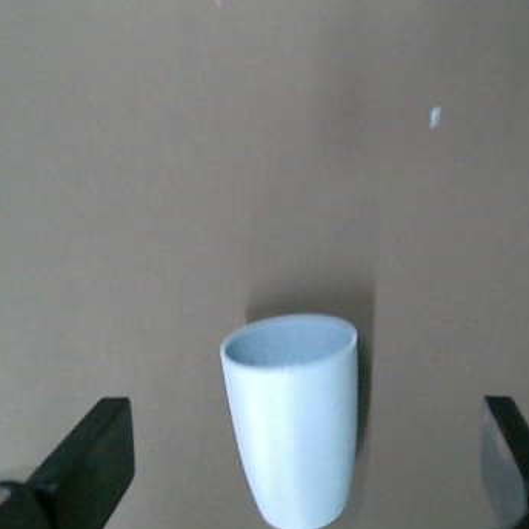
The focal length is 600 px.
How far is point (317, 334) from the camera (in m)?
0.366
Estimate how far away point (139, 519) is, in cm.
37.3
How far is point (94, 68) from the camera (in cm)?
35.9
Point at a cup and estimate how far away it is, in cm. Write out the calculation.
Position in the image: (288, 420)
Edges: (233, 425), (358, 421)
Span in the image = √((358 - 233)² + (425 - 421)²) = 125 px
True span ≈ 7.2 cm
Depth = focal length × true span / span in the image = 600 × 7.2 / 125 = 34.6 cm
